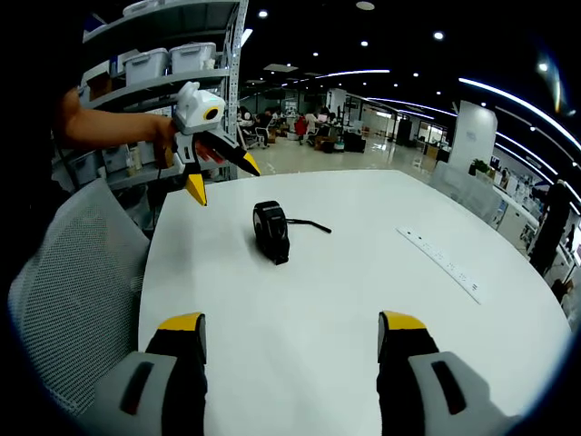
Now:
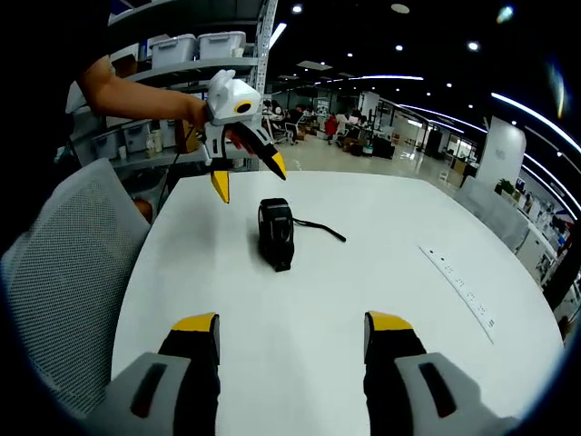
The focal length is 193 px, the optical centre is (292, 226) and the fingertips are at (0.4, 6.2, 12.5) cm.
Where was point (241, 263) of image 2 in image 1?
[243, 262]
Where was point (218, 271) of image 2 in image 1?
[221, 273]
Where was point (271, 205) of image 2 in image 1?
[266, 207]
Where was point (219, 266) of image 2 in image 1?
[222, 268]
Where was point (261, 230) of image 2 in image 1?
[257, 230]
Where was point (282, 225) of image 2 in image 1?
[278, 223]
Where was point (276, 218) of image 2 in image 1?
[272, 217]
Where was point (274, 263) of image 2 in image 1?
[274, 258]
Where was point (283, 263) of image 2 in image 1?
[282, 257]
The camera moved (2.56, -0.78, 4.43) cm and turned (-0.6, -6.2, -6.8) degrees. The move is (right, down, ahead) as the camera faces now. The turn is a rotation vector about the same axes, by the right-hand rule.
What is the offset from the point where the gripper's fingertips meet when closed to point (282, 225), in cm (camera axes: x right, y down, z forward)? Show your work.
Match in image 1: (278, 223)
Lens distortion: small
With the camera's turn undone = (278, 223) rotated by (0.6, 6.2, 6.8) degrees = (299, 221)
Disparity in x = 299 − 282 = 17 px
Pixels from centre = 299 − 292 = 7 px
Depth = (focal length × move right − pixels from centre × move ahead) ÷ disparity = (193 × 2.56 − 7 × 4.43) ÷ 17 = (494.08 − 31.01) ÷ 17 = 463.07 ÷ 17 = 27.2 cm
Right of the camera = (x − centre x) × depth ÷ focal length = (282 − 292) × 27.2 ÷ 193 = -1.4 cm
Down from the camera = (y − centre y) × depth ÷ focal length = (225 − 226) × 27.2 ÷ 193 = -0.1 cm
From the fingertips = (right, down, depth) − fingertips = (-1.4, -0.1, 27.2) − (0.4, 6.2, 12.5) = (-1.8, -6.3, 14.7) cm
Between the fingers? no
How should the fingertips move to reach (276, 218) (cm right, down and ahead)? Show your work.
Match in image 1: (272, 217)
Lens distortion: small
With the camera's turn undone = (272, 217) rotated by (0.6, 6.2, 6.8) degrees = (294, 214)
Disparity in x = 294 − 276 = 18 px
Pixels from centre = 294 − 292 = 2 px
Depth = (focal length × move right − pixels from centre × move ahead) ÷ disparity = (193 × 2.56 − 2 × 4.43) ÷ 18 = (494.08 − 8.86) ÷ 18 = 485.22 ÷ 18 = 27.0 cm
Right of the camera = (x − centre x) × depth ÷ focal length = (276 − 292) × 27.0 ÷ 193 = -2.2 cm
Down from the camera = (y − centre y) × depth ÷ focal length = (218 − 226) × 27.0 ÷ 193 = -1.1 cm
From the fingertips = (right, down, depth) − fingertips = (-2.2, -1.1, 27.0) − (0.4, 6.2, 12.5) = (-2.6, -7.3, 14.5) cm
Between the fingers? no
